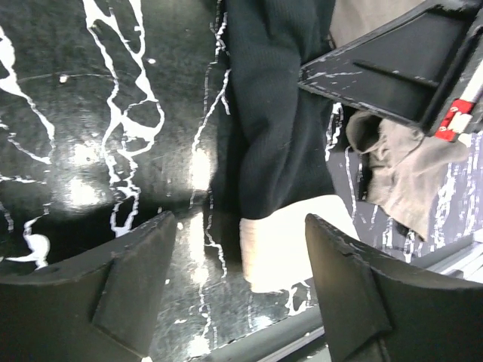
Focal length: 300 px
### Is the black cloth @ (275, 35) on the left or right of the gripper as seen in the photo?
Right.

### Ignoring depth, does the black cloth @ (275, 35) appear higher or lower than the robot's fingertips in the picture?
Higher.

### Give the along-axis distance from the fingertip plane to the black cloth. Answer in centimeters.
9.3 cm.

